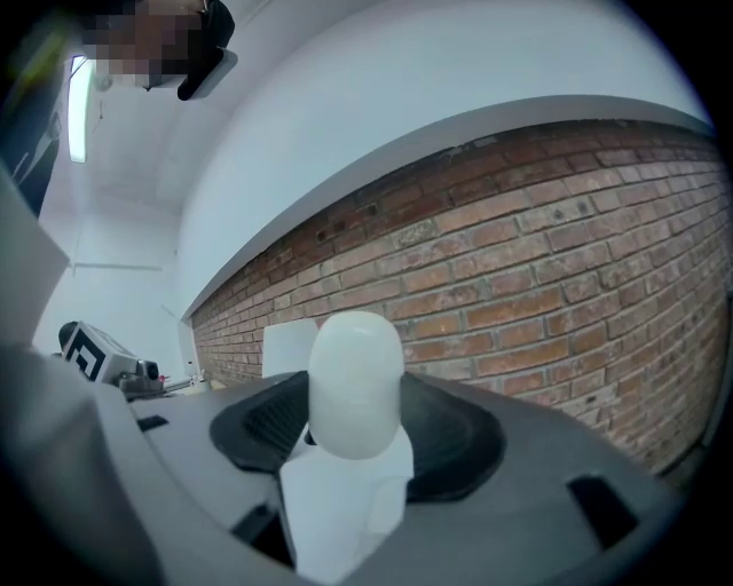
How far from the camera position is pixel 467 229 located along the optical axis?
1.142 ft

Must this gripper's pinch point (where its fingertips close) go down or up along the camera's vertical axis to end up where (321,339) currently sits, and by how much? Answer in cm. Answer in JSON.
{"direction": "up", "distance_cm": 2.6}

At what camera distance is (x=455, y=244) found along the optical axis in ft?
1.188

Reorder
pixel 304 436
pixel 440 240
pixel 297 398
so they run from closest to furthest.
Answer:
1. pixel 297 398
2. pixel 440 240
3. pixel 304 436

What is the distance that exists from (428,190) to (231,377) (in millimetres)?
1485

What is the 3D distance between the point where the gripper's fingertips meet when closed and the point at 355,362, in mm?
24

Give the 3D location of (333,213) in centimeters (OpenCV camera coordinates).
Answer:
(-8.8, -25.1, 52.1)

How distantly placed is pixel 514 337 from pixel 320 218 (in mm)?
637

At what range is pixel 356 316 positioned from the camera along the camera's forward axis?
101 mm

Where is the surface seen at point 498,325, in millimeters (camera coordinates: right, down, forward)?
(299, 73, 317)

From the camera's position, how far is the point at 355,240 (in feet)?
1.597

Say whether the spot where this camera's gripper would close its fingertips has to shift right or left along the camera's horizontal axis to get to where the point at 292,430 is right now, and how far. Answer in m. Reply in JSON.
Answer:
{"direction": "left", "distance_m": 0.028}

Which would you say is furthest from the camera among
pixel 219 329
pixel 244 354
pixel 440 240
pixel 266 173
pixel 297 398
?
pixel 219 329

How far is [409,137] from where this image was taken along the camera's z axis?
0.282m

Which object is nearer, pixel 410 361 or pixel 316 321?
pixel 410 361

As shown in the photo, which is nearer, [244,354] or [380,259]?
[380,259]

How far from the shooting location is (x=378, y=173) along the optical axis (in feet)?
1.255

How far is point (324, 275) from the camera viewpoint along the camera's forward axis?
542 mm

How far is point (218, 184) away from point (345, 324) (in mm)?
1262

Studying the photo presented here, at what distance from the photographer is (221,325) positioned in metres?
1.006

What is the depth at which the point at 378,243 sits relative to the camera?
45.4 cm

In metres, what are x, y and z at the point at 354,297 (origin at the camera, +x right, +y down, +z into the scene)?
(-0.021, 0.014, 0.490)

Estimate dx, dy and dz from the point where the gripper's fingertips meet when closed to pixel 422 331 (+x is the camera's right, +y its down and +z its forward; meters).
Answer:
(0.153, 0.042, 0.294)

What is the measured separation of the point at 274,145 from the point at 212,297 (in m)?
1.181

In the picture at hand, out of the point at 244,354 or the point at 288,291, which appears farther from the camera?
the point at 244,354

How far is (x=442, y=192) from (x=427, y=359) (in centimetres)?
41.2

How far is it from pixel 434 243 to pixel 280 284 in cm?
57.1
